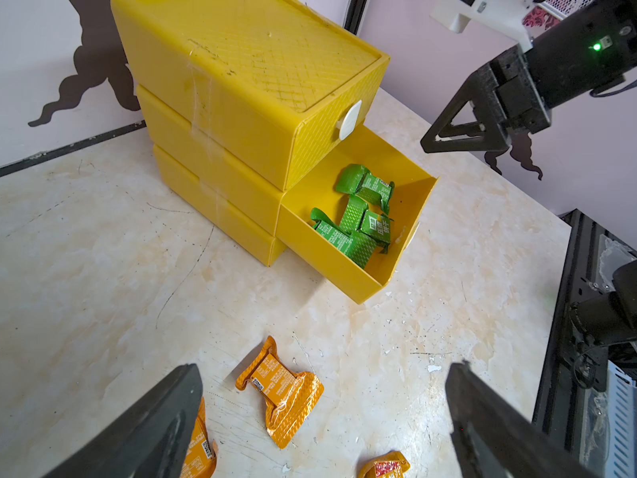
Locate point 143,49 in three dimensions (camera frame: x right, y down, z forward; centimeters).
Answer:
(-15.5, -15.7, 22.9)

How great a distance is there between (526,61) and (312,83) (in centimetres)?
17.7

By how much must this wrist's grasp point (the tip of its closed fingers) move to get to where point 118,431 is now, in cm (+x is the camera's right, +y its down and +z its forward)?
(-4.8, -0.3, -3.1)

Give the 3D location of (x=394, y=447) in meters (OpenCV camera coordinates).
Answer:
(0.084, 0.217, 0.305)

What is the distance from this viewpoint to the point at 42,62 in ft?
1.12

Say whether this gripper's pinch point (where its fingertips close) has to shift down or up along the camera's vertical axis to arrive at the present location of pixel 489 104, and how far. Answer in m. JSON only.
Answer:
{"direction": "up", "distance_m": 0.152}

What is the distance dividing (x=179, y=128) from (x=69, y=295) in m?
0.21

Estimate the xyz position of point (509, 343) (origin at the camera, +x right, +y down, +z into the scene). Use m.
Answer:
(0.289, 0.147, 0.412)

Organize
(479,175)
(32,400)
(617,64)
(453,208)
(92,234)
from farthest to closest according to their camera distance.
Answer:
(479,175) > (453,208) > (92,234) > (32,400) > (617,64)

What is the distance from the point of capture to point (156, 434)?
7.6 centimetres

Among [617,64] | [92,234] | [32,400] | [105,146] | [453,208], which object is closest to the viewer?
[617,64]

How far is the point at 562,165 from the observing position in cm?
63.0

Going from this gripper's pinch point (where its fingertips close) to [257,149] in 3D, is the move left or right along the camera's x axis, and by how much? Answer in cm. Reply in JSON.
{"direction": "left", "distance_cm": 5.1}

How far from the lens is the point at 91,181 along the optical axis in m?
0.37

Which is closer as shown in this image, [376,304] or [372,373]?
[372,373]

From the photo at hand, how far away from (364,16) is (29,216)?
2.821ft

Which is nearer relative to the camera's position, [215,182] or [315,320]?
[215,182]

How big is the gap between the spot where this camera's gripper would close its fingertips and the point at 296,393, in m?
0.23

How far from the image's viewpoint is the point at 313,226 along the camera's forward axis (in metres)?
0.31

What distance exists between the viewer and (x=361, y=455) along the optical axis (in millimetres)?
293

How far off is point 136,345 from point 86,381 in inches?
1.86

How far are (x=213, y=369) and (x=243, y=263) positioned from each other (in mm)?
125

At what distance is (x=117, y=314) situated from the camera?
29.9 cm

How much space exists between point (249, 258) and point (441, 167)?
0.47 m

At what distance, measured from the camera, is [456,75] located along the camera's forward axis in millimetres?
673

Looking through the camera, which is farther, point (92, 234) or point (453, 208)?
point (453, 208)

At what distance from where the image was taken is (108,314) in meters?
0.30
